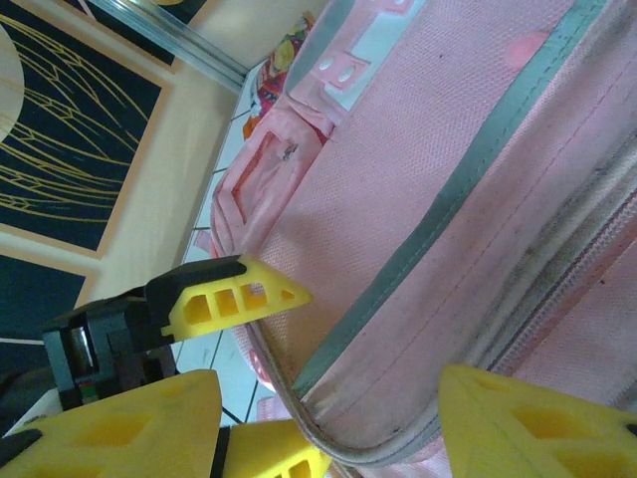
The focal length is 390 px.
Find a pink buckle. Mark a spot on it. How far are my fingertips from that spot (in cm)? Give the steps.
Where the fingertips would meet: at (326, 388), depth ≈ 9.3 cm
Pink buckle: at (336, 69), depth ≈ 27.5 cm
Ahead = object depth − fingertip depth = 27.5 − 9.3 = 18.2 cm
Right of the fingertips ≈ 1.1 cm
Down from the fingertips ≈ -15.6 cm
Distance = √(ahead² + right² + down²) = √(18.2² + 1.1² + (-15.6)²) = 24.0 cm
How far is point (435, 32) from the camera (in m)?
0.203
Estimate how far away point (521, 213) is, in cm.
13.5
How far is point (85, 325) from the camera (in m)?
0.144
